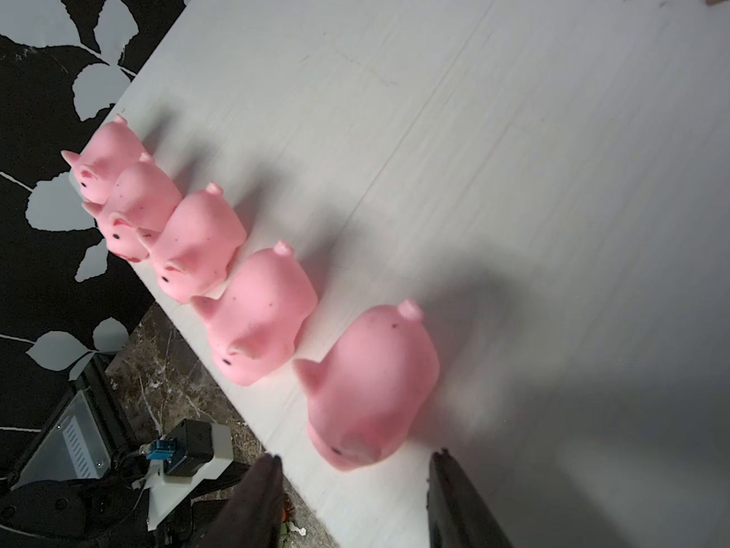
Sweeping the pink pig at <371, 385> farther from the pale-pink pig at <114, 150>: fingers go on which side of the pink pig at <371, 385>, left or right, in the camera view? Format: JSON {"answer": "left"}
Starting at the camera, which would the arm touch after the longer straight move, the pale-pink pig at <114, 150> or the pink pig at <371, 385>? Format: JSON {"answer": "the pale-pink pig"}
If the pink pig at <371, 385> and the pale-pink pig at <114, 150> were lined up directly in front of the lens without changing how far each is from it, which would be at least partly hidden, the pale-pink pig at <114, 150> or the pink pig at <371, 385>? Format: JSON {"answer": "the pale-pink pig"}
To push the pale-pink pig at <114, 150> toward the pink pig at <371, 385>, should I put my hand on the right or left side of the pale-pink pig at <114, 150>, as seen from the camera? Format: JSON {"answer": "left"}
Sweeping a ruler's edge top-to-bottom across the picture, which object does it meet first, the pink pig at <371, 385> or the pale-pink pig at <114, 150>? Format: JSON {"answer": "the pale-pink pig"}
